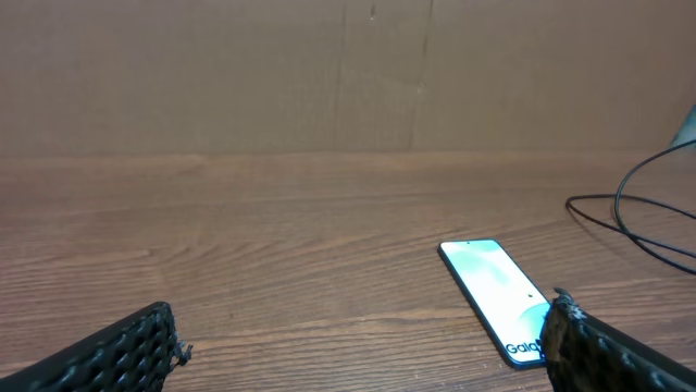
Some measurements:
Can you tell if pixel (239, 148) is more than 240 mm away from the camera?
yep
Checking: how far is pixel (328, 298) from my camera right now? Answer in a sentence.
The image puts pixel (328, 298) at a depth of 329 mm.
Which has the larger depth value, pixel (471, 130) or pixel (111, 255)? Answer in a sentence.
Looking at pixel (471, 130) and pixel (111, 255), the one further back is pixel (471, 130).
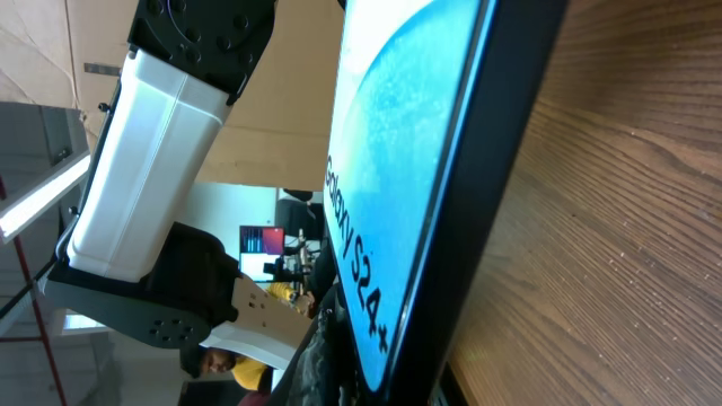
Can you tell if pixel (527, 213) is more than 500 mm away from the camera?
nope
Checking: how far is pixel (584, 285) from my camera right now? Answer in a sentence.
The image puts pixel (584, 285) at a depth of 293 mm.
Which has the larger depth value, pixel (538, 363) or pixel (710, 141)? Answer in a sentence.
Looking at pixel (538, 363) and pixel (710, 141), the one further back is pixel (538, 363).
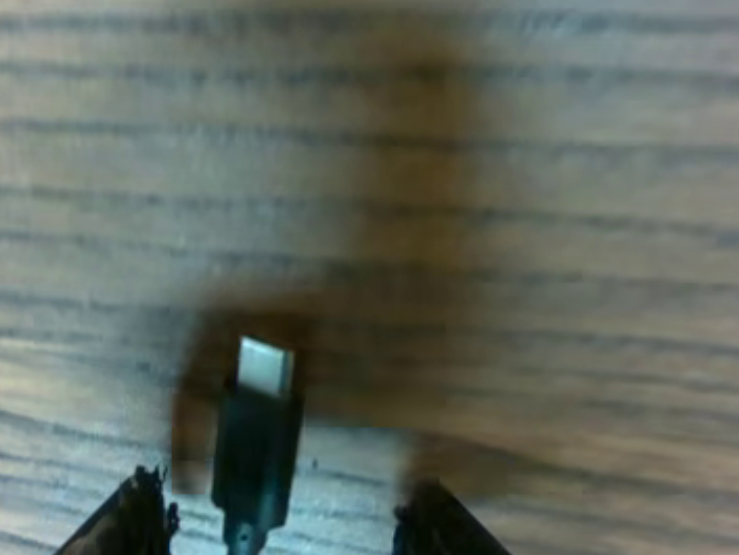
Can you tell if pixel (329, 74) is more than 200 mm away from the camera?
nope
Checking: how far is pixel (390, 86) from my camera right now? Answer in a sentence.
The image puts pixel (390, 86) at a depth of 88 mm.
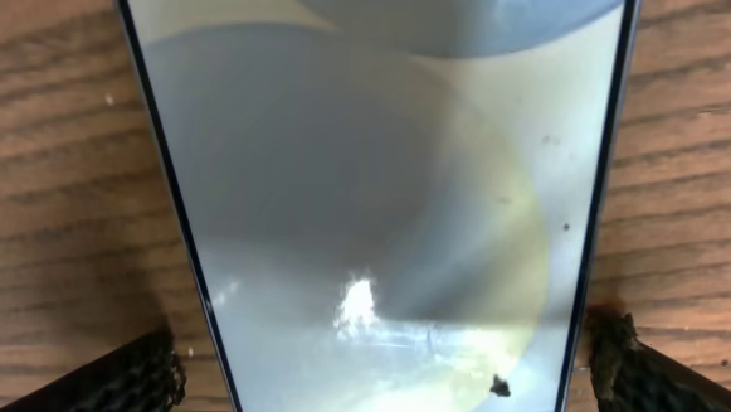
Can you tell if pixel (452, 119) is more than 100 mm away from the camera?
nope
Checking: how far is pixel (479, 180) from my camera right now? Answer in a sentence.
The image puts pixel (479, 180) at a depth of 73 mm.
